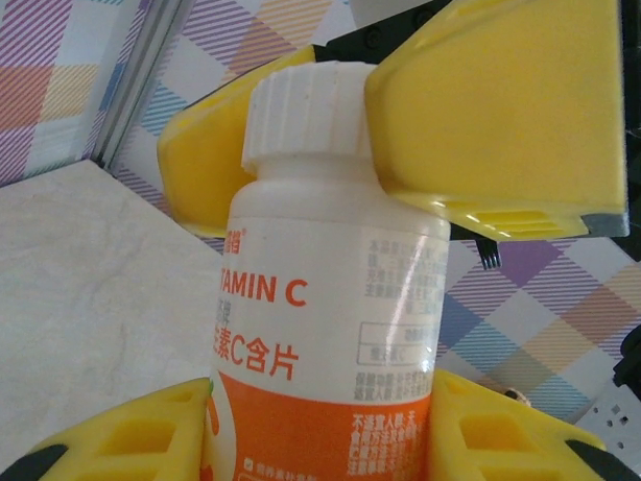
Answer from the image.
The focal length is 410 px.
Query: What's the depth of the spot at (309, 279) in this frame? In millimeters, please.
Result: 67 mm or so.
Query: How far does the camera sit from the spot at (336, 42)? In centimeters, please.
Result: 12.7 cm, roughly.
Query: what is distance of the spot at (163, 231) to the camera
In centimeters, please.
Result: Looks like 66.1 cm.
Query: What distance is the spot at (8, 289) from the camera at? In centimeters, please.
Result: Roughly 43.4 cm.
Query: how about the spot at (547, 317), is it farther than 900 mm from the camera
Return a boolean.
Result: False
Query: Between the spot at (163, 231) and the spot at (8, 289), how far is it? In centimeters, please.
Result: I'd say 25.2 cm.
